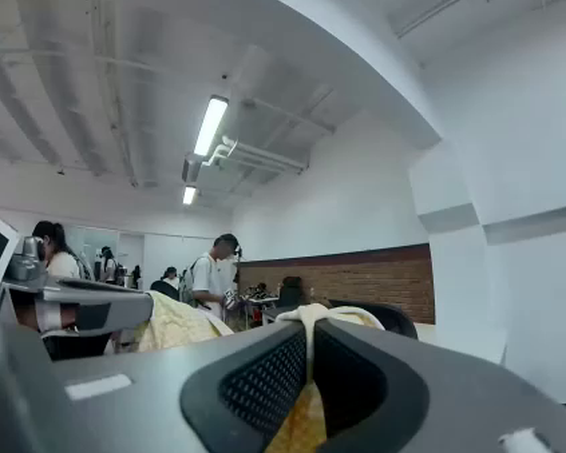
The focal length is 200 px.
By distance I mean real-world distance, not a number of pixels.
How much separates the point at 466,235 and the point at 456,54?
167.6 cm

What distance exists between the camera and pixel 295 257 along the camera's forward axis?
316.9cm

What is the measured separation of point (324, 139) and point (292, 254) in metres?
1.83

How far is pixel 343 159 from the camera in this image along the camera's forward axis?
2365mm

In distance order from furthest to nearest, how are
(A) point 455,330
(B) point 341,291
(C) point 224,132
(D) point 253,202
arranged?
(D) point 253,202 → (C) point 224,132 → (B) point 341,291 → (A) point 455,330

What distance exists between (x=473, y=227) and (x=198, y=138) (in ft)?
9.75

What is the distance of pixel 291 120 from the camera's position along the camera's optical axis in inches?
100.31

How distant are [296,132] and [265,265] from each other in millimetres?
2658

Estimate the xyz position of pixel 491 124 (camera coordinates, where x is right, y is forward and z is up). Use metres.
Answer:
(1.514, 0.918, 0.768)

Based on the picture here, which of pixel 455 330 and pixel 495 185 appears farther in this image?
pixel 455 330

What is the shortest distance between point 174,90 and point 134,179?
3249 mm

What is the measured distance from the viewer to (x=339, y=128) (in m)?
2.45

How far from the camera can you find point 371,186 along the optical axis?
197.7 centimetres

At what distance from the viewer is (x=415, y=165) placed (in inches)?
51.86

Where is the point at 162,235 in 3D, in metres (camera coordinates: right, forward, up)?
(-3.231, 5.173, -0.257)

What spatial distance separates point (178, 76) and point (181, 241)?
427.9cm

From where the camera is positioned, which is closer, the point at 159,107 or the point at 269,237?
the point at 159,107

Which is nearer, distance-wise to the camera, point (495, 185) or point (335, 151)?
point (495, 185)

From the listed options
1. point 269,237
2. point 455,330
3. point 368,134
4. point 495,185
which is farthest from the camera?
point 269,237

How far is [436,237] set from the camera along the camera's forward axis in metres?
1.28

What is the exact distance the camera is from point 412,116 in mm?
975

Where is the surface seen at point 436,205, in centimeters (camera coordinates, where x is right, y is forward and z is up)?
(107.3, 116.6, 14.9)

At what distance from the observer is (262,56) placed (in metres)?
1.71
